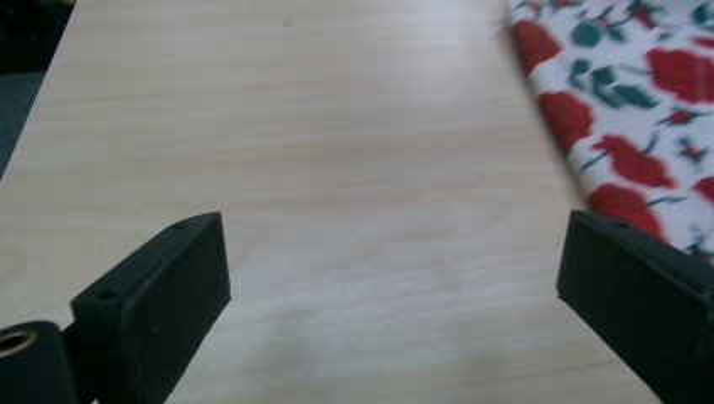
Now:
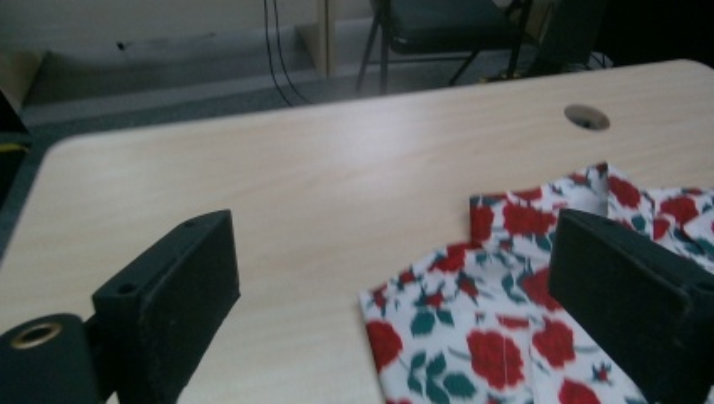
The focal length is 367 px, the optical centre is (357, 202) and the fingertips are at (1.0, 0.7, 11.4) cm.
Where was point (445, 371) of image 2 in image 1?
[616, 81]
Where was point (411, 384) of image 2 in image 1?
[571, 82]
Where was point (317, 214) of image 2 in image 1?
out of view
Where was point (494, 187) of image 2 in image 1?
out of view
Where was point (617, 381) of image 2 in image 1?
out of view
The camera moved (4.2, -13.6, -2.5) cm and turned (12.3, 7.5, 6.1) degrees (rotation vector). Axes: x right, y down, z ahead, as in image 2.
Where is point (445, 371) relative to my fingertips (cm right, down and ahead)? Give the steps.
Match in image 1: (616, 81)
Lens distortion: small
With the camera's turn undone = (616, 81) rotated by (-12.3, -7.5, -6.1) degrees = (531, 148)
Shift in y = 148 - 371 = -223 px
Pixels from centre = 148 - 202 = -54 px
Depth = (focal length * move down - pixels from centre * move ahead) / shift = (367 * (-13.6) - (-54) * (-2.5)) / (-223) = (-4991.2 - 135) / (-223) = -5126.2 / (-223) = 23.0 cm
Right of the camera = (x - centre x) * depth / focal length = (445 - 357) * 23.0 / 367 = 5.5 cm
Down from the camera = (y - centre y) * depth / focal length = (371 - 202) * 23.0 / 367 = 10.6 cm
From the fingertips = (right, down, depth) - fingertips = (5.5, 10.6, 23.0) - (1.0, 0.7, 11.4) = (4.5, 9.9, 11.6) cm
Would closing now pinch that exact spot? no
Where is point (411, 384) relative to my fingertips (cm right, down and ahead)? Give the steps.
Match in image 1: (571, 82)
Lens distortion: small
With the camera's turn undone = (571, 82) rotated by (-12.3, -7.5, -6.1) degrees = (494, 152)
Shift in y = 152 - 384 = -232 px
Pixels from centre = 152 - 202 = -50 px
Depth = (focal length * move down - pixels from centre * move ahead) / shift = (367 * (-13.6) - (-50) * (-2.5)) / (-232) = (-4991.2 - 125) / (-232) = -5116.2 / (-232) = 22.1 cm
Right of the camera = (x - centre x) * depth / focal length = (411 - 357) * 22.1 / 367 = 3.3 cm
Down from the camera = (y - centre y) * depth / focal length = (384 - 202) * 22.1 / 367 = 11.0 cm
From the fingertips = (right, down, depth) - fingertips = (3.3, 11.0, 22.1) - (1.0, 0.7, 11.4) = (2.3, 10.3, 10.7) cm
Would closing now pinch that exact spot? no
